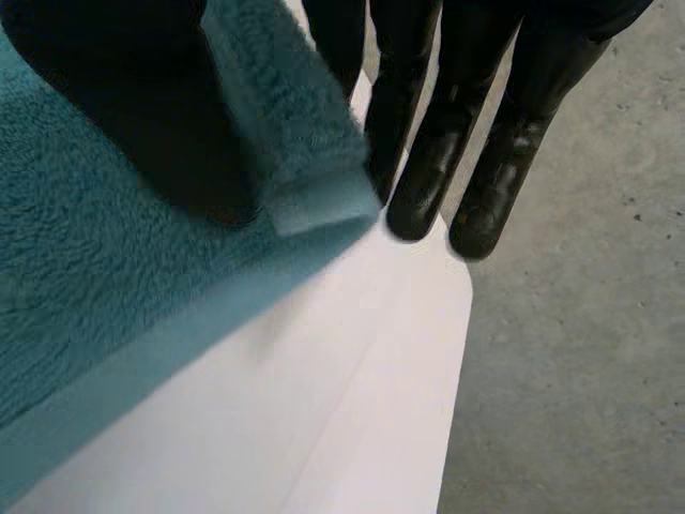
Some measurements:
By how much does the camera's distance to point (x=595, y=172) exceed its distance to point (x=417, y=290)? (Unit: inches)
3.6 inches
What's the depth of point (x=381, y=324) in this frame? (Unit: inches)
12.3 inches
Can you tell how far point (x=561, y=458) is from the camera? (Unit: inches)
26.6 inches
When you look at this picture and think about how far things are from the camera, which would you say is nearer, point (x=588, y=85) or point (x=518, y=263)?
point (x=588, y=85)
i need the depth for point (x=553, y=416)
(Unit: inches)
25.6 inches
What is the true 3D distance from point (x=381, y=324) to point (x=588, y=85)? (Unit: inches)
14.6 inches
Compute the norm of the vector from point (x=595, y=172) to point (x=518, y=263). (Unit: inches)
5.8 inches
